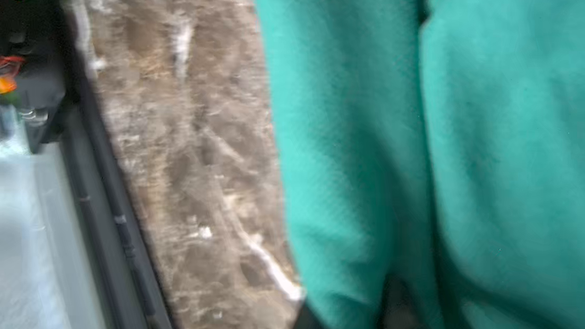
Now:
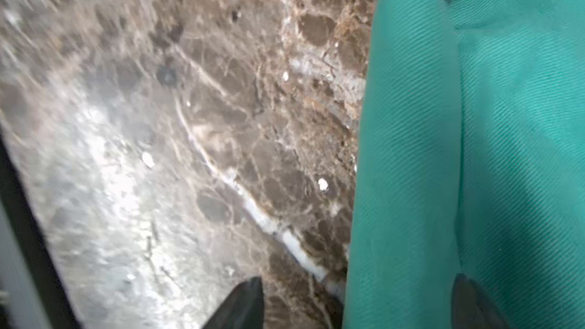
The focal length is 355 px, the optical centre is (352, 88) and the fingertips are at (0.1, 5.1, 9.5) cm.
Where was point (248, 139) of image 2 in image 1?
[264, 201]
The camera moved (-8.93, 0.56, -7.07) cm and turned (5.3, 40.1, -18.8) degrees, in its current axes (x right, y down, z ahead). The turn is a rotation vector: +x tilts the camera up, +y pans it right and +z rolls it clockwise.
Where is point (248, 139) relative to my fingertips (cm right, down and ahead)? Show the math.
In image 1: (264, 201)
Lens distortion: small
Without the rotation = (264, 201) rotated by (-5.3, -40.1, 18.8) degrees = (-235, 213)
Parallax in x = -235 − 248 = -483 px
Pixels from centre = -235 − 352 = -587 px
Depth = (focal length × move right − pixels from centre × move ahead) ÷ parallax = (355 × (-8.93) − (-587) × (-7.07)) ÷ (-483) = (-3170.15 − 4150.09) ÷ (-483) = -7320.24 ÷ (-483) = 15.2 cm
Right of the camera ≈ -4.4 cm
Down from the camera ≈ 2.0 cm
Offset = (right, down, depth) − fingertips = (-4.4, 2.0, 15.2) − (0.1, 5.1, 9.5) = (-4.5, -3.1, 5.7) cm
Is that point where the fingertips would close? no
